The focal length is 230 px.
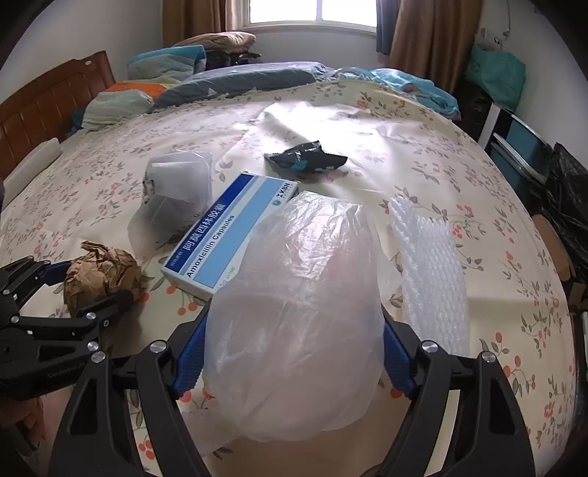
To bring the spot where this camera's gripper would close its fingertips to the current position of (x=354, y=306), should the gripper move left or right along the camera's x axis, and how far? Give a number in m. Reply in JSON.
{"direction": "right", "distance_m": 0.024}

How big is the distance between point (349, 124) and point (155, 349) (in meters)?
0.46

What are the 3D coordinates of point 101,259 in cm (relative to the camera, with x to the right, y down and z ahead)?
(-14.4, 1.2, 12.8)

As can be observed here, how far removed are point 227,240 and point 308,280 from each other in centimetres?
9.8

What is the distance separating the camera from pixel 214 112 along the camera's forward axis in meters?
0.50

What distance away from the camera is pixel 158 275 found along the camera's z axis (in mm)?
172

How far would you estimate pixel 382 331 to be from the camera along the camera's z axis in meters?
0.09

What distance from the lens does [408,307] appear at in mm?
139

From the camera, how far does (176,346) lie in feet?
0.25

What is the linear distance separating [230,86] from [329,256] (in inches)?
29.02

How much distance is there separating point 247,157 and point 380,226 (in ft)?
0.67

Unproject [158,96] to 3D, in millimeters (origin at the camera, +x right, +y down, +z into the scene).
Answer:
(-560, -621, 681)

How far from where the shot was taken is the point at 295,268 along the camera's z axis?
9.1 centimetres

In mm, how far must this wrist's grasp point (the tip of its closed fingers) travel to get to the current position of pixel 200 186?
120

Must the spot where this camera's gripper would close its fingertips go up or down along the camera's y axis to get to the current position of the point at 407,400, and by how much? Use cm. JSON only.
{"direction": "down", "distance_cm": 6.2}

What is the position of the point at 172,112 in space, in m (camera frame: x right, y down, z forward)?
(-0.393, -0.437, 0.587)

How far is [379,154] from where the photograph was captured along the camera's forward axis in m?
0.31

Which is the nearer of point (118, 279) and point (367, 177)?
point (118, 279)

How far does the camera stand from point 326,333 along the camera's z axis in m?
0.07

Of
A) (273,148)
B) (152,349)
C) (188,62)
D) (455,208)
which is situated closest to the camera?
(152,349)

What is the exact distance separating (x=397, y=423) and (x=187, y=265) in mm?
179

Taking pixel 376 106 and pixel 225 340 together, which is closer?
pixel 225 340

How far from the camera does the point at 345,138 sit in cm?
34.4

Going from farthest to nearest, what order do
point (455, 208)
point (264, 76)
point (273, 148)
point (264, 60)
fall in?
point (264, 60)
point (264, 76)
point (273, 148)
point (455, 208)

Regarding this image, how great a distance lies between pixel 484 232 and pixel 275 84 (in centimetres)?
64.8

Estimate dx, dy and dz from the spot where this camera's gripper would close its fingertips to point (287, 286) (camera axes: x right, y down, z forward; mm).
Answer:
(-3, -21, -45)

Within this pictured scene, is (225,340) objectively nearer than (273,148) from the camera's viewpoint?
Yes
